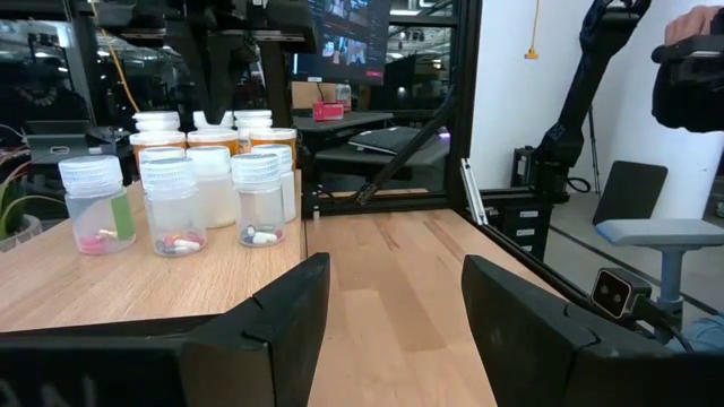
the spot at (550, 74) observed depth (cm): 272.8
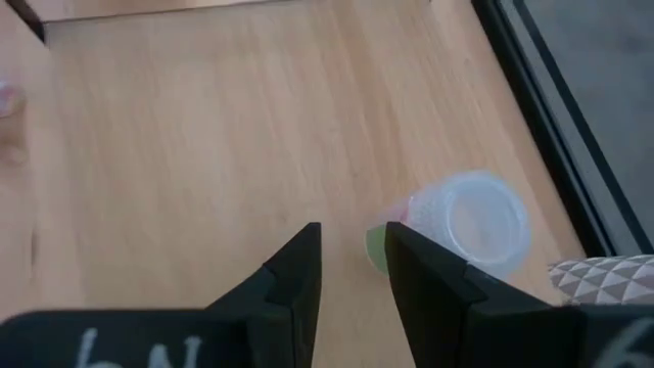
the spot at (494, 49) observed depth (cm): 39.2
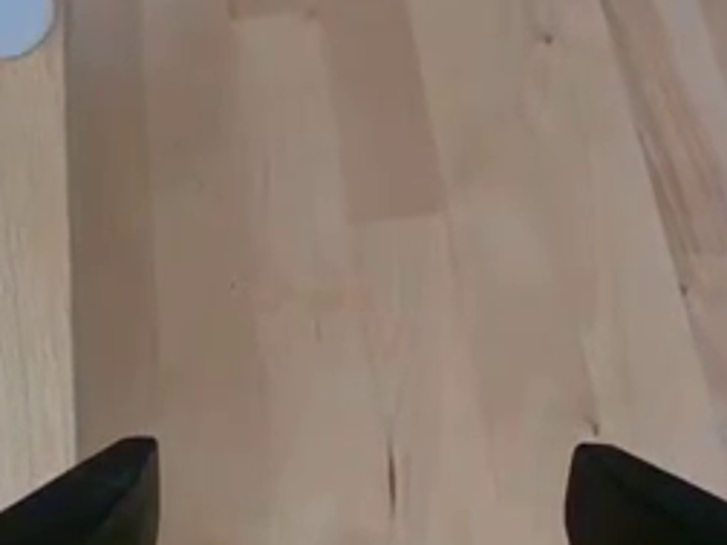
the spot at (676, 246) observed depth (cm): 43.2
